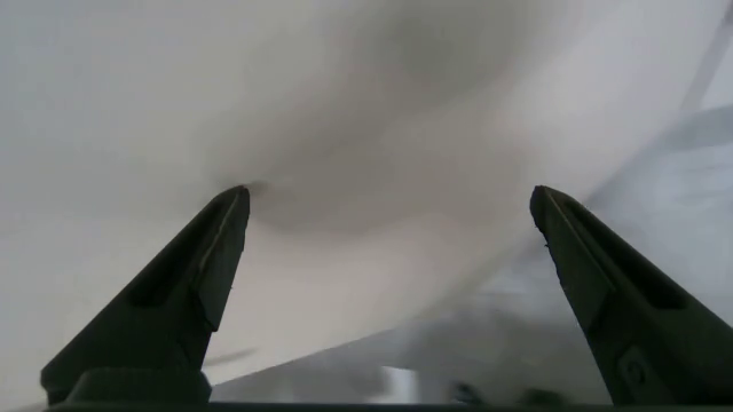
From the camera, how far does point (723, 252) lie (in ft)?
1.662

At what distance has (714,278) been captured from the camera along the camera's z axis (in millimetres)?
511

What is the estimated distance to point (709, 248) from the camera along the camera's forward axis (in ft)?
1.690
